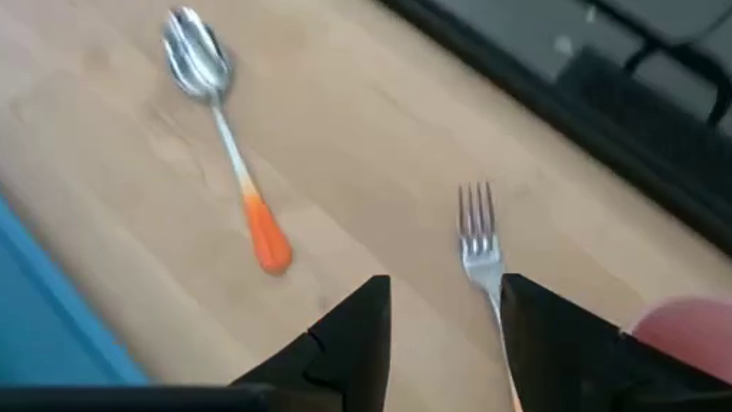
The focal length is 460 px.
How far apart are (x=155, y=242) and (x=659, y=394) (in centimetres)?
30.3

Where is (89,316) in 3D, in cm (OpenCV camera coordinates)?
(-15.4, 6.2, 26.7)

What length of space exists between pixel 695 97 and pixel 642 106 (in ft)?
0.15

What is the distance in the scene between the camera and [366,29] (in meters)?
0.37

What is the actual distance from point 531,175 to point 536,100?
5.8 cm

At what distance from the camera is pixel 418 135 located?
0.33m

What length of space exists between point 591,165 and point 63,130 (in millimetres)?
373

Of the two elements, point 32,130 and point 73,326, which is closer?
point 73,326

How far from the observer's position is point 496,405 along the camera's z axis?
0.26 meters

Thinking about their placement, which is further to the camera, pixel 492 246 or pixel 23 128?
pixel 23 128

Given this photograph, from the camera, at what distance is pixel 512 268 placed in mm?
291

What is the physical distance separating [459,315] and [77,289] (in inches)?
9.22

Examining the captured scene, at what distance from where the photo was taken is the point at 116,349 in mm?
260

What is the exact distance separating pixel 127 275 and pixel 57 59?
187 mm

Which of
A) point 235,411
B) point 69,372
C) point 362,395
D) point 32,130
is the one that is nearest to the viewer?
point 235,411

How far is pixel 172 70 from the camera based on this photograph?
13.35 inches

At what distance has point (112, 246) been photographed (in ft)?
0.99

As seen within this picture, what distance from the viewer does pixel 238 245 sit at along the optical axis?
0.30 metres

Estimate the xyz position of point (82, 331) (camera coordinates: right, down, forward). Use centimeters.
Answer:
(-15.9, 7.1, 26.9)

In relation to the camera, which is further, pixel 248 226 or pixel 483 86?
pixel 483 86

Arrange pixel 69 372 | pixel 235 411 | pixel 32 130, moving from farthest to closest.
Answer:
1. pixel 32 130
2. pixel 69 372
3. pixel 235 411

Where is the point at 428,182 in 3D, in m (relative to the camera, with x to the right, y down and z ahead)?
(0.043, -0.016, 0.316)

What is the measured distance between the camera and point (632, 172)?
306mm
